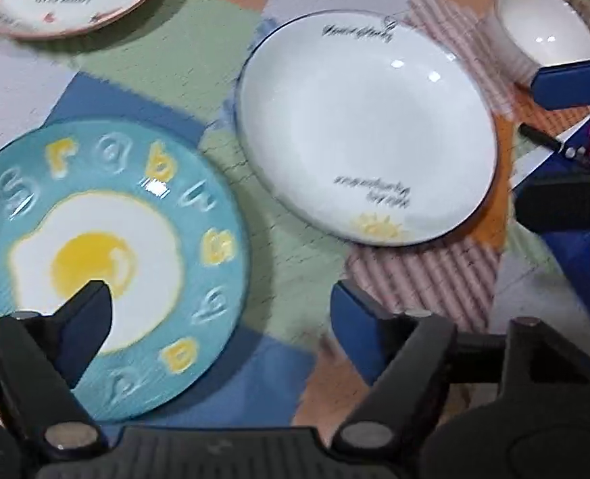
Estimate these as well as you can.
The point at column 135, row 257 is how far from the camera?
30.8cm
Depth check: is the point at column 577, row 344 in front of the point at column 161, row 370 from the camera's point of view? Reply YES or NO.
NO
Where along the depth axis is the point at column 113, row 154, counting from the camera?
31.7cm
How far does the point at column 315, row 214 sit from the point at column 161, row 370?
13.8cm
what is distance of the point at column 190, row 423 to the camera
28.6cm
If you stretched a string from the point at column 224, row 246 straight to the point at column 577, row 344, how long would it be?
28.8cm
